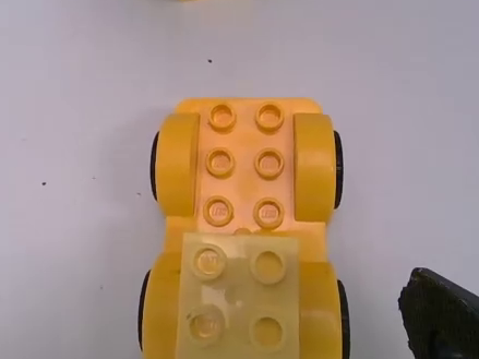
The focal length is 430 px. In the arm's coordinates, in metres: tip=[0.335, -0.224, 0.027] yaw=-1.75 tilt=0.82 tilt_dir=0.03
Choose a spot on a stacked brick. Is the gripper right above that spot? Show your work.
Stacked brick: at (237, 345)
Spot straight below the gripper: (211, 290)
Error right in the picture ≈ 0.007 m
Error up in the picture ≈ -0.014 m
Picture right, in the arm's axes = (cos(yaw), sin(yaw)) = (cos(-1.75), sin(-1.75)) = (-0.178, -0.984)
Picture up, in the arm's axes = (-sin(yaw), cos(yaw)) = (0.984, -0.178)
Move = error right * picture right + error up * picture up = 0.007 * (-0.178, -0.984) + (-0.014) * (0.984, -0.178) = (-0.015, -0.004) m
New position = tip + move = (0.335, -0.224) + (-0.015, -0.004) = (0.320, -0.228) m
Length of the move = sqrt((-0.015)^2 + (-0.004)^2) = 0.016 m
Lined up (within 0.02 m)? 0.016 < 0.02, so yes
